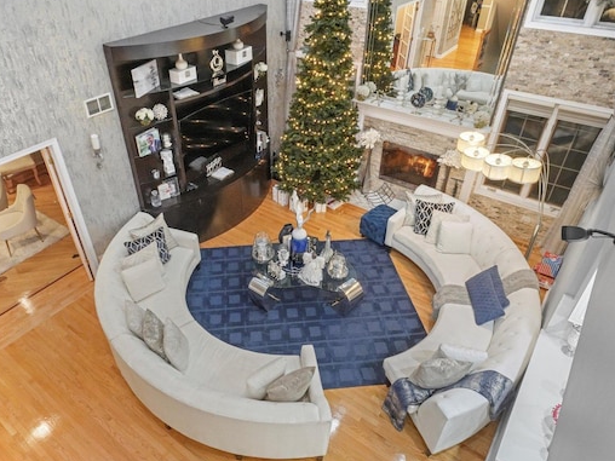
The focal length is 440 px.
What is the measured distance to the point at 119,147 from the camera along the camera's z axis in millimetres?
5562

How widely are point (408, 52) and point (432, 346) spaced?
216 inches

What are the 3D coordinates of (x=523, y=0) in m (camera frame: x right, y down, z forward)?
(2.66, -2.85, 5.61)

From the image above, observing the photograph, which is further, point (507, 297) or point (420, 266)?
point (420, 266)

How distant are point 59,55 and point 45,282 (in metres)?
3.12

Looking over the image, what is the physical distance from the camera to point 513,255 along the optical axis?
5531mm

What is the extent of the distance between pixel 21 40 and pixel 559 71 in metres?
6.16

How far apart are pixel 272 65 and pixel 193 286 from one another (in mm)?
4017

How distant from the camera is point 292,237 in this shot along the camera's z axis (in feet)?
18.5

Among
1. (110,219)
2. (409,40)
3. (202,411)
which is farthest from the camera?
(409,40)

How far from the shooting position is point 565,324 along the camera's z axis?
4.57 meters

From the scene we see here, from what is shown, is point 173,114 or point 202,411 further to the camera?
point 173,114

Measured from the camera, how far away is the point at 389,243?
6.61 m

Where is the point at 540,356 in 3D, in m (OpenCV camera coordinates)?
(2.22, 1.20, 4.43)

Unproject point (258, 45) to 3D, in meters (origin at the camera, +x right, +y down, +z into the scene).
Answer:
(-0.77, -2.90, 6.82)

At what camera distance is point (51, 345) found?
16.6ft

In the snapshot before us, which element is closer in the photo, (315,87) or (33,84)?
(33,84)

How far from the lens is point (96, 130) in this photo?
5186mm

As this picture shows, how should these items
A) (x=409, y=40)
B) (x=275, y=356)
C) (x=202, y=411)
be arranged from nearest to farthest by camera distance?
(x=202, y=411) < (x=275, y=356) < (x=409, y=40)

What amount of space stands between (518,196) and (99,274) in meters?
5.91

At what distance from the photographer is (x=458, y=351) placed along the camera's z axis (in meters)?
4.35

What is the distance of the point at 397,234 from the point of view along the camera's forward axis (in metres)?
6.50

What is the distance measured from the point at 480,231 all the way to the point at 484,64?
337cm
